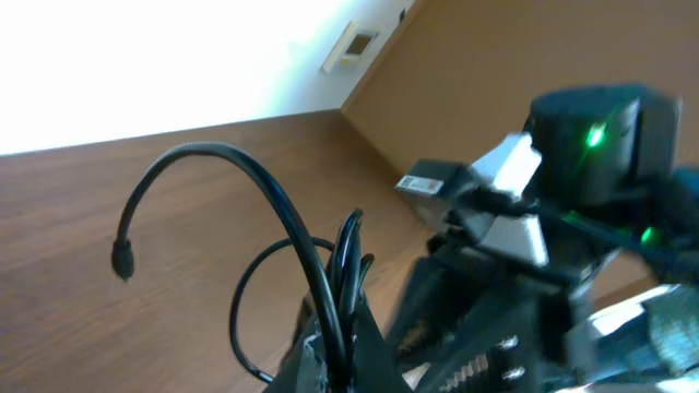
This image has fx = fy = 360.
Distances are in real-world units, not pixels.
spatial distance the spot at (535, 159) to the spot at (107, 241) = 45.6 cm.
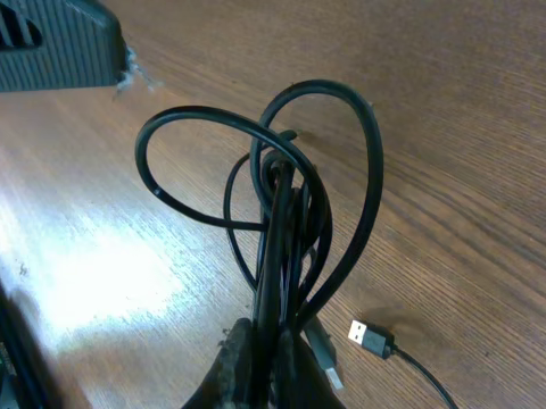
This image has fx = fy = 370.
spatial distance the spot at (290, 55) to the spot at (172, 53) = 14.6 cm.
